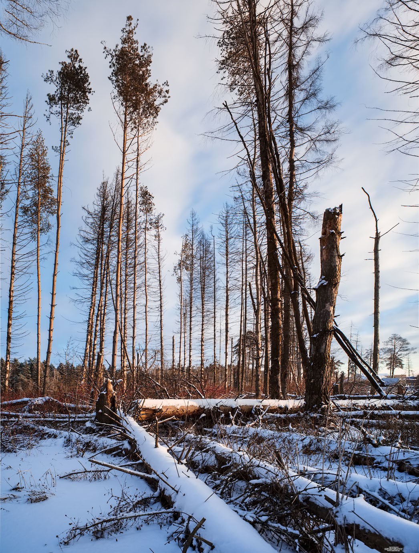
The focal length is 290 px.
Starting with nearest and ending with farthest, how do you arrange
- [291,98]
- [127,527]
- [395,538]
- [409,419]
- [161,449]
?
[395,538], [127,527], [161,449], [409,419], [291,98]

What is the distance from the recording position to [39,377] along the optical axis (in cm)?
1374

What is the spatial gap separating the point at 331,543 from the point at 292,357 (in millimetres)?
22799

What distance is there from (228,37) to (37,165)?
12.7 m

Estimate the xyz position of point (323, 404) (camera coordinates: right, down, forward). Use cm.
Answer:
(172, 193, 433)

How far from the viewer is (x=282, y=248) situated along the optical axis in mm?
4633

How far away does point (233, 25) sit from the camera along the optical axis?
202 inches

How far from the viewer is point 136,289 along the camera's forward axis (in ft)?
62.8

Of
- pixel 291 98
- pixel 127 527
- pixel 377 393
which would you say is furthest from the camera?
pixel 291 98

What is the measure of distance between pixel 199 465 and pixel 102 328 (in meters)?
14.1

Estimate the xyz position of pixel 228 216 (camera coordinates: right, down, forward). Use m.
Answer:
(1.32, -4.17, 19.95)

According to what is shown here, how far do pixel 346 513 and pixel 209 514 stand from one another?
77 cm

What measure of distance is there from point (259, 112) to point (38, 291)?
12535 millimetres

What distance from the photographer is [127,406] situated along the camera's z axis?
17.1ft

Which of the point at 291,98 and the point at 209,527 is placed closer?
the point at 209,527

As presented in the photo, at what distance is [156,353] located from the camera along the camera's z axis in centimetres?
657

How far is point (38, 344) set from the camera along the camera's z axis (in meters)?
13.1

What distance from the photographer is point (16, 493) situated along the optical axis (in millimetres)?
2822

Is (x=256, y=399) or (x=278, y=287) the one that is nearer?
(x=256, y=399)

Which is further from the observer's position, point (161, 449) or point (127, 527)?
point (161, 449)

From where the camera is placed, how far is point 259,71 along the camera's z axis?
494 centimetres

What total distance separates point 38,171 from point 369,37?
576 inches

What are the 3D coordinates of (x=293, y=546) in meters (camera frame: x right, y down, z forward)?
(0.48, 1.52, 1.62)
